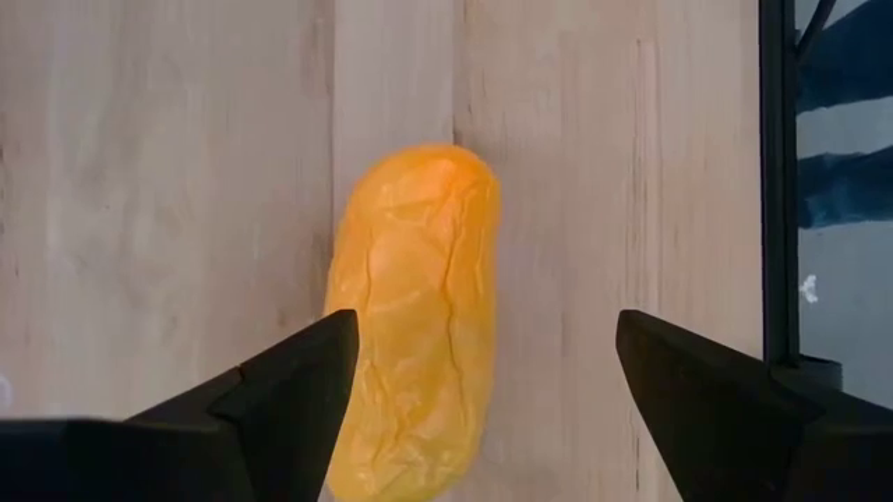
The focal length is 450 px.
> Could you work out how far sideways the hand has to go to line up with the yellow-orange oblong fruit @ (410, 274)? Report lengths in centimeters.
Left: 2 cm
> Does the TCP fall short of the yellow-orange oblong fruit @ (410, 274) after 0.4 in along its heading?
Yes
